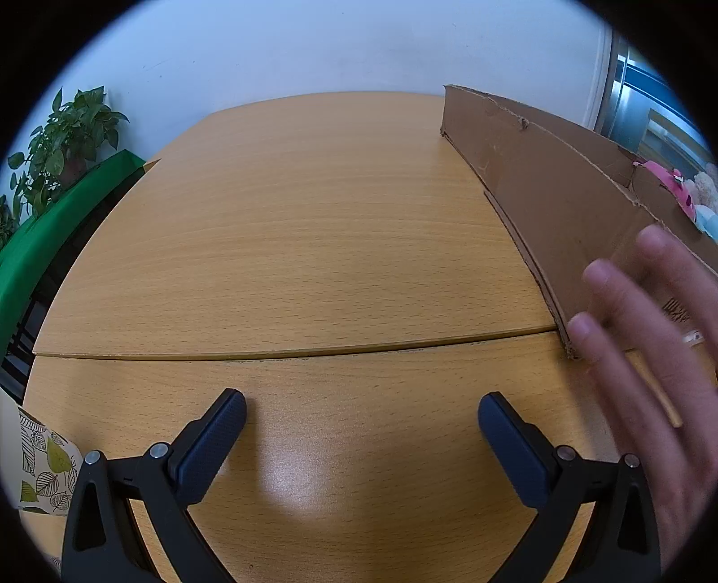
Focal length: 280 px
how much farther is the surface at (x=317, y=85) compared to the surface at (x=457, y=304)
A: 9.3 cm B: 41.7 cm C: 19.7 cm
B
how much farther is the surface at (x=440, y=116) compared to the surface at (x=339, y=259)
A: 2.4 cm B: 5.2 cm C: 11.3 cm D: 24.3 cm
D
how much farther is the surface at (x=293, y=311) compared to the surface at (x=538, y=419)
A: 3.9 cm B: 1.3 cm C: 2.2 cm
A
